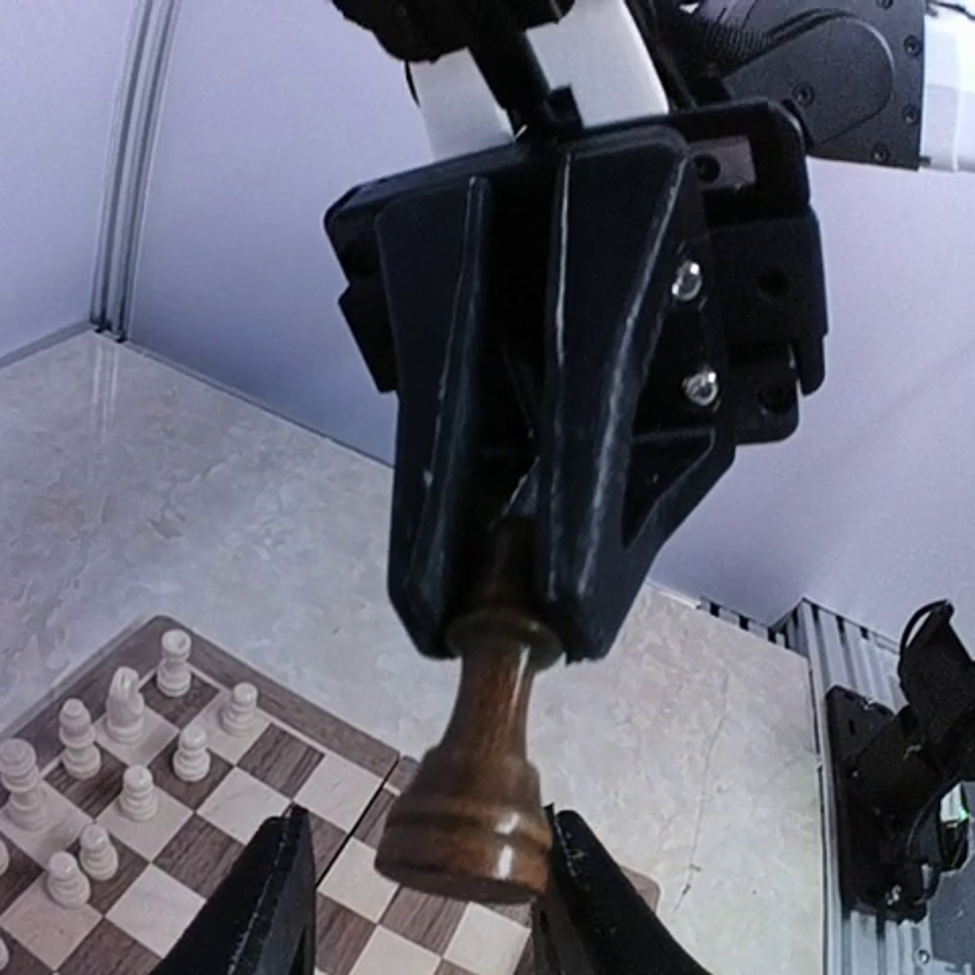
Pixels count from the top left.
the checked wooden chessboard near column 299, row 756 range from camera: 308mm
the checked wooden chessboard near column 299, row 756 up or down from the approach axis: down
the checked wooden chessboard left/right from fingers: left: 52mm
